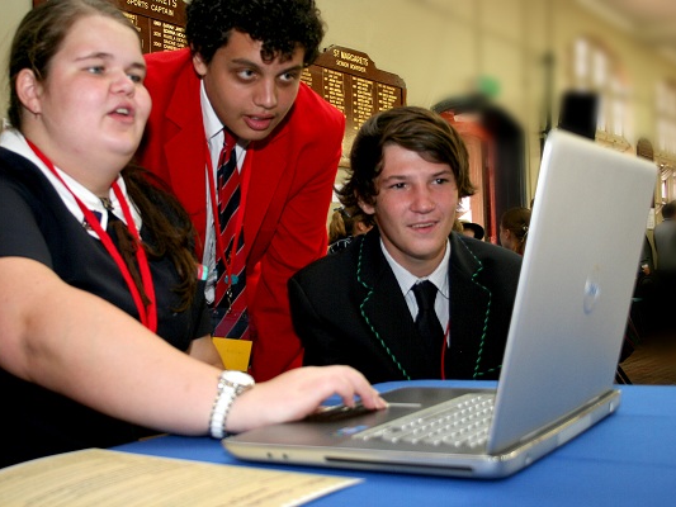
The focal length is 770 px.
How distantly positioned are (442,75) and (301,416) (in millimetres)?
2892

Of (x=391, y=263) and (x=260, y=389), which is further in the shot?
(x=391, y=263)

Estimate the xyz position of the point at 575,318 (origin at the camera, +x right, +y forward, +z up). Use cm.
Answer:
(21, 69, -6)

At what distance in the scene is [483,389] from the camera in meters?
0.97

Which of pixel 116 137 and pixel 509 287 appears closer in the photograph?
pixel 116 137

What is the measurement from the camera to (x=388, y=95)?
185 inches

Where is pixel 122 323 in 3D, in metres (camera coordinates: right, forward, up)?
(-0.22, 0.77, -0.07)

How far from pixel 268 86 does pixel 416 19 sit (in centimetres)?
319

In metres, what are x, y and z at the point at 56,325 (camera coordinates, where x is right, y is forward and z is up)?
(-0.28, 0.76, -0.07)

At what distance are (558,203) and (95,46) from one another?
0.80 metres

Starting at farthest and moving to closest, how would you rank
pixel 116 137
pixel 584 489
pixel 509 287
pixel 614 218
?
pixel 509 287 → pixel 116 137 → pixel 614 218 → pixel 584 489

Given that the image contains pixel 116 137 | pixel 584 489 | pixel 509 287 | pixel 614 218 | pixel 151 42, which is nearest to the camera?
pixel 584 489

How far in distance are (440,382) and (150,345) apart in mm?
590

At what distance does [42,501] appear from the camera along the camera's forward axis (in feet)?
1.88

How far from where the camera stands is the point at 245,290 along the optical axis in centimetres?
201

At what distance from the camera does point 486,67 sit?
1.87 metres

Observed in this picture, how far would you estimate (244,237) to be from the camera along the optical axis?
187 centimetres

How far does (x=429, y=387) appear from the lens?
3.38ft

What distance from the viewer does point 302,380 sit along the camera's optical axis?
2.59ft

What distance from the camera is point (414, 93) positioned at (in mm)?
4935

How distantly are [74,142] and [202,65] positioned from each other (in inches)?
26.4

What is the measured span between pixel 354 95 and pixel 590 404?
3.76 m

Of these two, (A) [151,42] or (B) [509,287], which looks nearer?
(B) [509,287]
